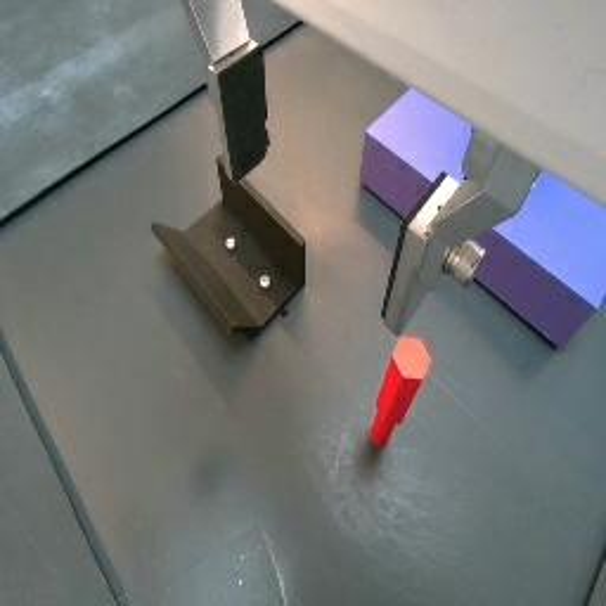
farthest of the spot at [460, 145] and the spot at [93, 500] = the spot at [460, 145]
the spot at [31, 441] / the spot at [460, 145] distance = 42.3 centimeters
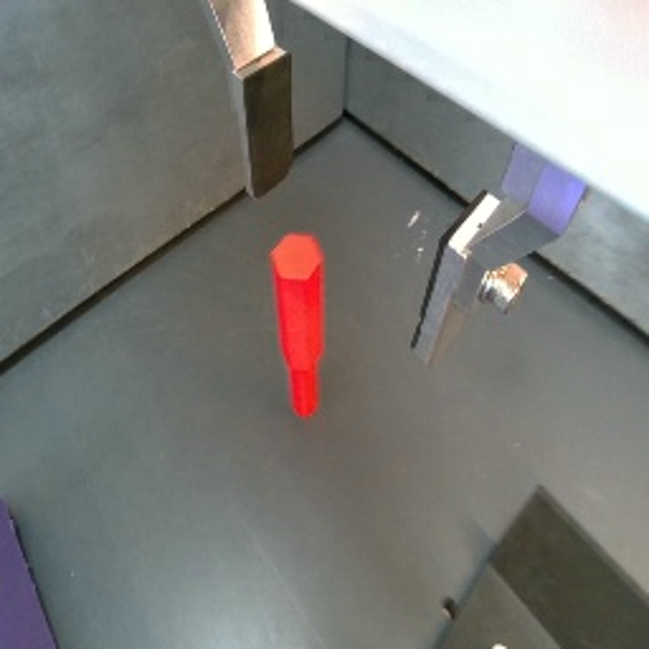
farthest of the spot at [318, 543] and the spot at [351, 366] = the spot at [351, 366]
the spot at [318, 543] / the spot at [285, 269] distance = 11.6 centimeters
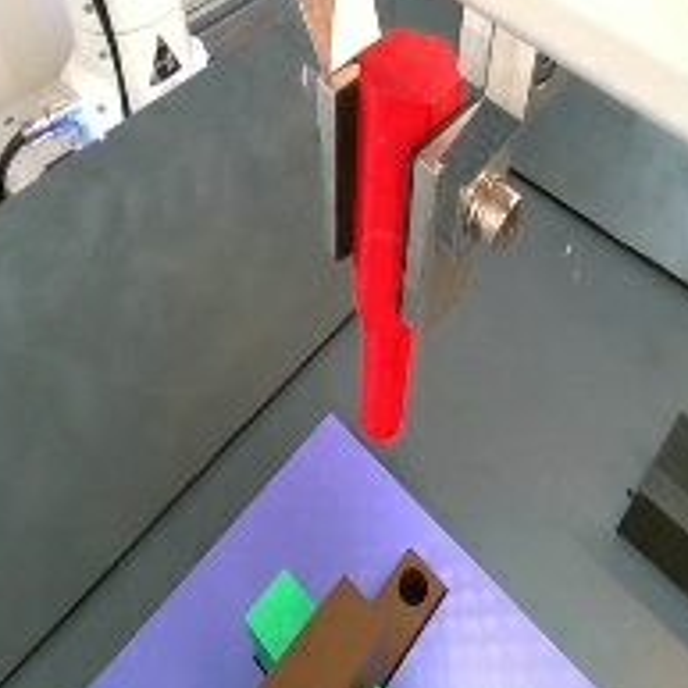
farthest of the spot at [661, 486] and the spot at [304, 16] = the spot at [661, 486]
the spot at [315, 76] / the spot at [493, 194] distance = 4.6 centimeters
